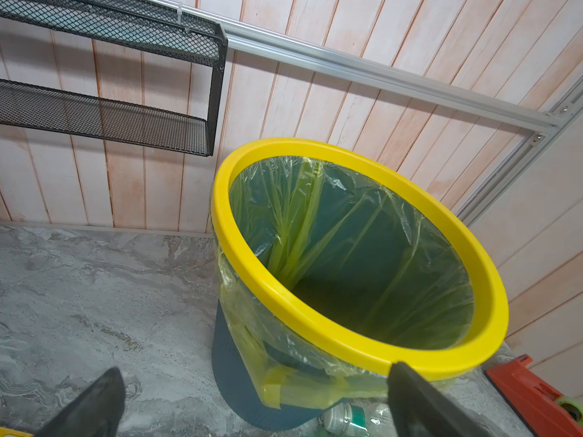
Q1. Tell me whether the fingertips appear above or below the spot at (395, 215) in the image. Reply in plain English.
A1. The fingertips appear below the spot at (395, 215) in the image.

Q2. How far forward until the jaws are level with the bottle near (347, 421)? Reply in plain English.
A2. Measured along the approach axis, the fingertips are short of the bottle near (347, 421) by 15.8 cm.

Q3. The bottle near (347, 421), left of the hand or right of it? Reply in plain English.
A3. The lateral correction needed for the bottle near (347, 421) is to the right.

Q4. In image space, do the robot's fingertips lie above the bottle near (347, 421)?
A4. Yes.

